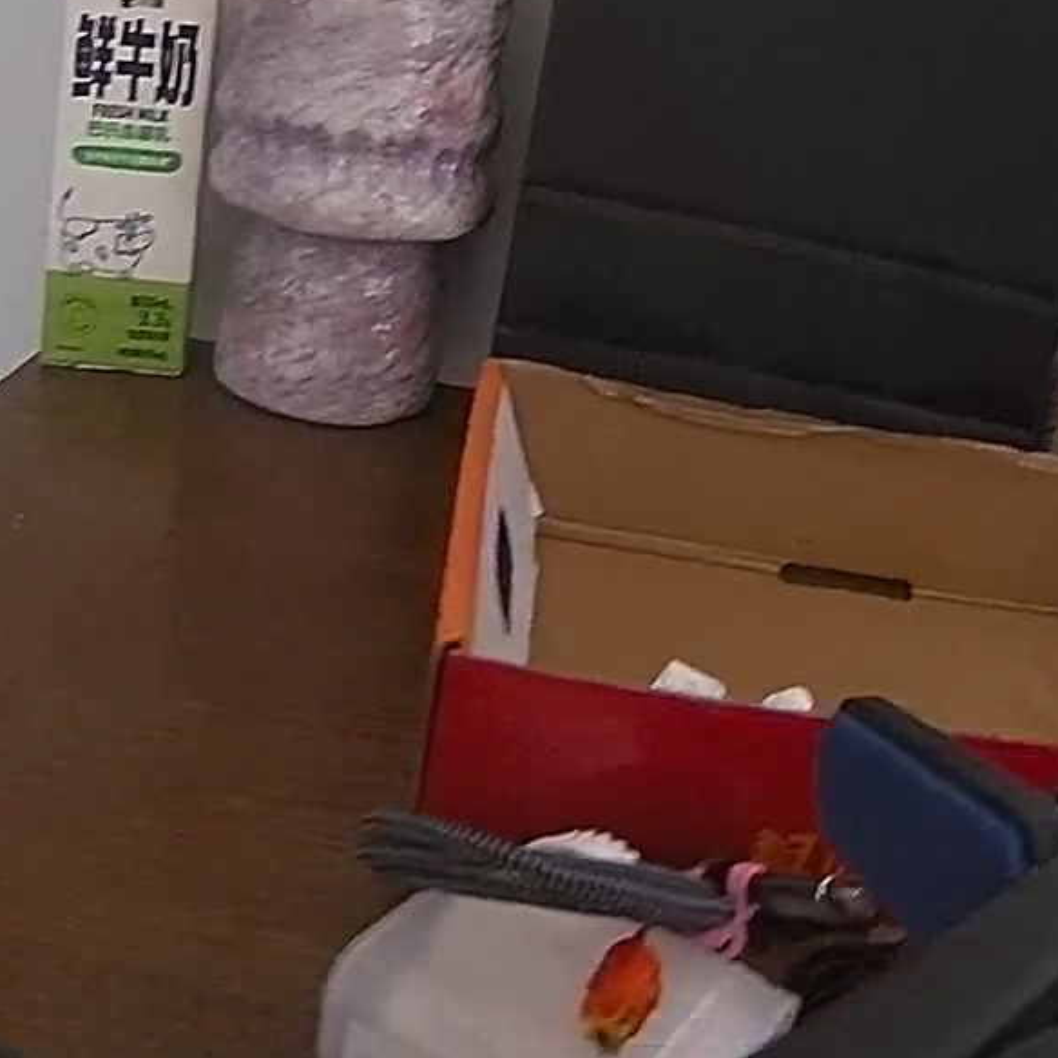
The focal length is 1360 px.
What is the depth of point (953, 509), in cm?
51.7
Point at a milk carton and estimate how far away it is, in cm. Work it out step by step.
Pixel: (133, 49)
Endpoints: (58, 121), (204, 139)
Size in pixels = sqrt((204 - 58)^2 + (139 - 121)^2) = 147 px
Real size ≈ 6.9 cm
Depth = focal length * real size / size in pixels = 1360 * 6.9 / 147 = 63.8 cm
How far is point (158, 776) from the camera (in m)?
0.364
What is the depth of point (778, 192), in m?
0.563
